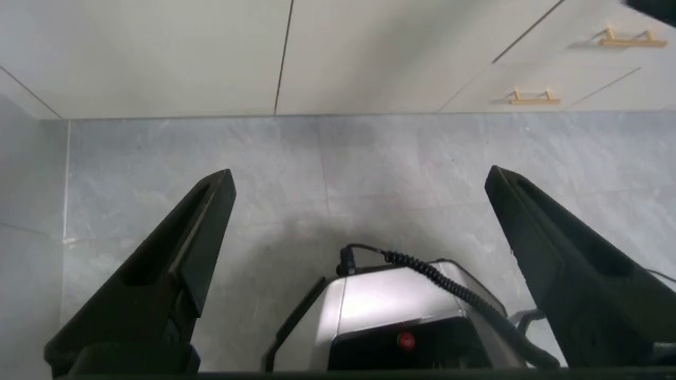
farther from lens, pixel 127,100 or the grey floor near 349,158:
The grey floor near 349,158.
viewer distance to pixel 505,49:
633 millimeters.
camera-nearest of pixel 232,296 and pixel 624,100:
Pixel 232,296.
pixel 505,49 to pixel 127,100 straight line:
696 millimeters.
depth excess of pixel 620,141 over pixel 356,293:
580 millimeters.
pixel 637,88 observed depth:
891 millimeters.
